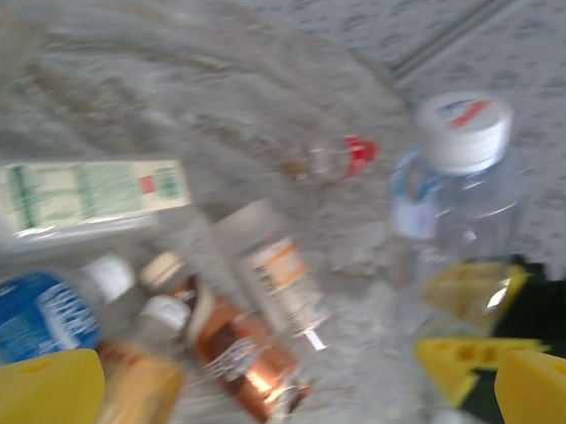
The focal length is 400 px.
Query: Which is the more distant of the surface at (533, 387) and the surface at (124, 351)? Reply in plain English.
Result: Of the surface at (533, 387) and the surface at (124, 351), the camera is farther from the surface at (124, 351).
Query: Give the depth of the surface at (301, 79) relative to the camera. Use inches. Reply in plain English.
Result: Judging by eye, the surface at (301, 79) is 22.8 inches from the camera.
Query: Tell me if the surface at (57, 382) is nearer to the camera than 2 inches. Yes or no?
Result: no
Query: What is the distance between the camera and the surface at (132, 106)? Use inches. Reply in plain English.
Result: The camera sees the surface at (132, 106) at a depth of 15.0 inches.
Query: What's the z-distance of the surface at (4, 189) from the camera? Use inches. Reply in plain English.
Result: Looking through the camera, the surface at (4, 189) is about 9.2 inches away.
